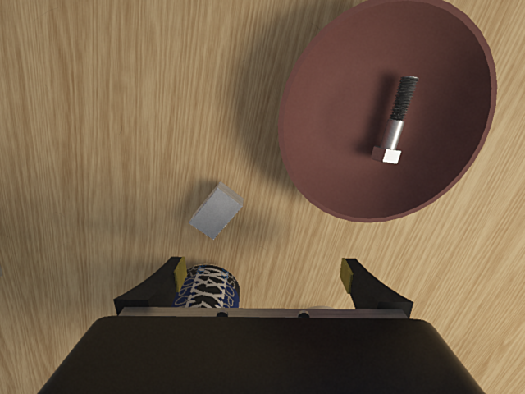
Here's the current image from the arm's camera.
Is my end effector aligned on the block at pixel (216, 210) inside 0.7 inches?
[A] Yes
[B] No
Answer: B
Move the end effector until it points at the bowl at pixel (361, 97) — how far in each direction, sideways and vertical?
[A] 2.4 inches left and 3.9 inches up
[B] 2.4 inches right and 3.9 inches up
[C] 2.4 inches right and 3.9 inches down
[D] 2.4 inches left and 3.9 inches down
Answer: B
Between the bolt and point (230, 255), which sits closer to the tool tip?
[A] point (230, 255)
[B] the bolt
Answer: A
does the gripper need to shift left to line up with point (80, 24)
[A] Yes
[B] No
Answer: A
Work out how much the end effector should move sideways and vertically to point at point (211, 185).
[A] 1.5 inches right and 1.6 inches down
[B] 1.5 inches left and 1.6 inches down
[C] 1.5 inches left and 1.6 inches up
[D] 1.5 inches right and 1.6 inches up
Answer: C
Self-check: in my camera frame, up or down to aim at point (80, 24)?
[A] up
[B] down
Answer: A
